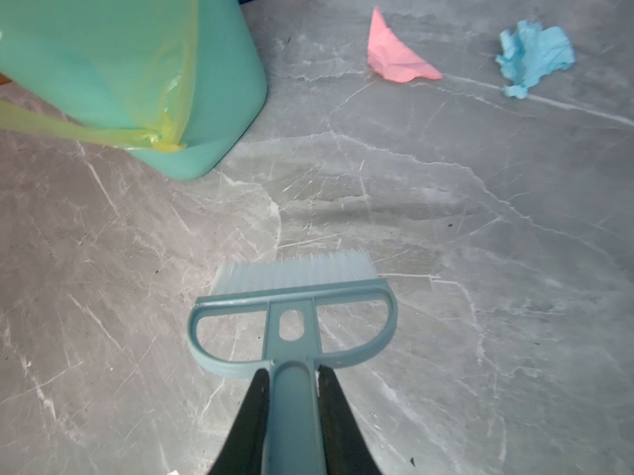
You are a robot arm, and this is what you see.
(1) Can you tell how far the point at (514, 46) is from the camera (mm)? A rough figure will do.
Solution: around 270 mm
(2) Determine the distance from the point at (376, 401) to the point at (424, 132). [mm] A rough figure will do.
Solution: around 245 mm
(3) Tell me the distance from the camera to the point at (606, 314). [mm] A rough figure will do.
Solution: around 220 mm
